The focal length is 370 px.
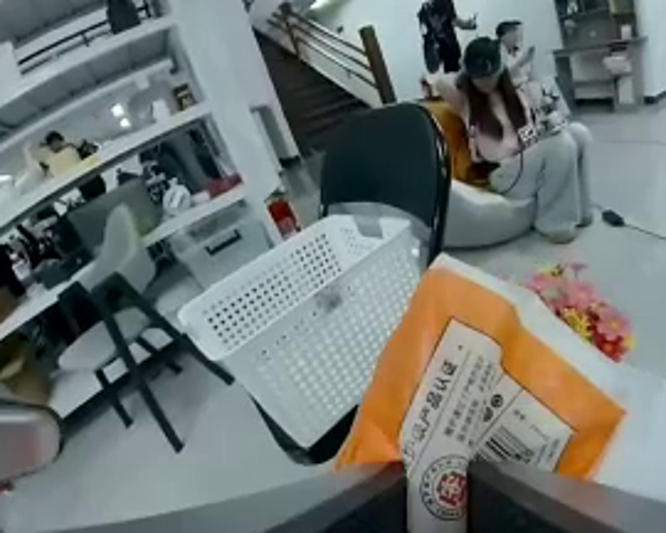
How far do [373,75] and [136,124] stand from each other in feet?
11.413

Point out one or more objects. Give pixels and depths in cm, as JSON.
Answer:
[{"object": "orange snack bag", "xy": [482, 378], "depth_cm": 9.4}]

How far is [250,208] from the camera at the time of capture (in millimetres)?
1860

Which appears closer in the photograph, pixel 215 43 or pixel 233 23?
pixel 215 43

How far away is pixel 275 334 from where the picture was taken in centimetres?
47.3

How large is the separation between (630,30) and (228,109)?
3.610 meters

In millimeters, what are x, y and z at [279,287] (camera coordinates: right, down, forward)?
(-102, 40, 735)

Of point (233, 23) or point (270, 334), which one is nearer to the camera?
point (270, 334)

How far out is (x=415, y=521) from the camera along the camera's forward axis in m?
0.090

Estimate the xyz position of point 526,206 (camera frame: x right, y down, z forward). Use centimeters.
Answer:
(83.6, -27.7, 147.3)

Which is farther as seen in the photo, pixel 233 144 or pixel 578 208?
pixel 233 144

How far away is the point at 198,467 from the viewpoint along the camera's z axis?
1.229m

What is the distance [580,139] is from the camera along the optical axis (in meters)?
1.229

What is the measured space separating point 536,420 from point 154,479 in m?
1.557

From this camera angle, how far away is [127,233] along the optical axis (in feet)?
4.491

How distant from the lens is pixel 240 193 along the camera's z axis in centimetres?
186.4

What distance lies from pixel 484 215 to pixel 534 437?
154.5 centimetres

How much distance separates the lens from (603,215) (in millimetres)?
1388
